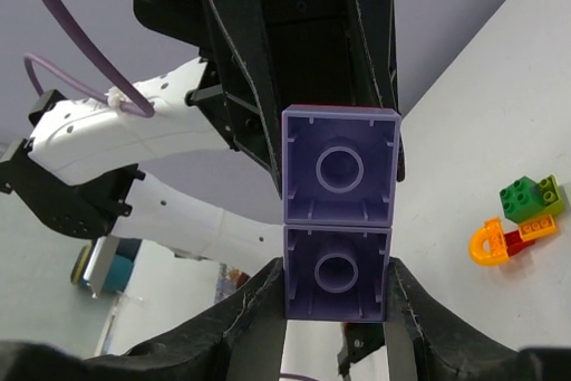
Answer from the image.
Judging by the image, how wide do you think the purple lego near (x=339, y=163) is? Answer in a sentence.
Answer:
To grasp the purple lego near (x=339, y=163), the gripper must open about 32 millimetres.
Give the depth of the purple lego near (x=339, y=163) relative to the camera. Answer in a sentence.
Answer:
Looking through the camera, the purple lego near (x=339, y=163) is about 130 millimetres away.
